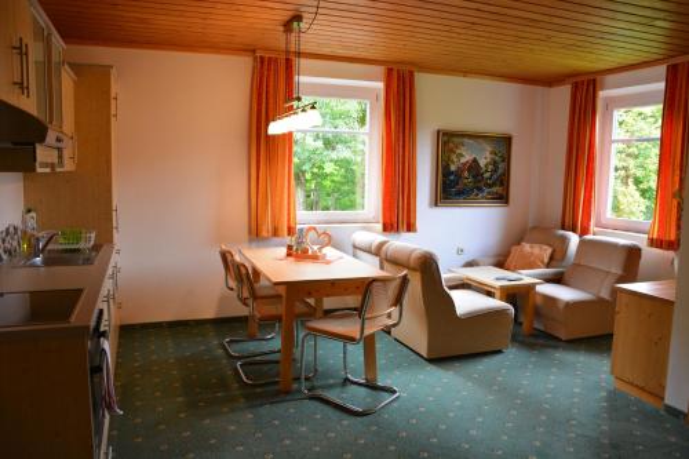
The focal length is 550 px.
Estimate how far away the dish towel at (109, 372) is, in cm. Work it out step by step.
Edges: (100, 338), (116, 415)
True size ≈ 31.2 cm
Apparent size = √((116 − 100)² + (415 − 338)²) = 79 px
Depth = focal length × true size ÷ apparent size = 550 × 31.2 ÷ 79 = 217.2 cm
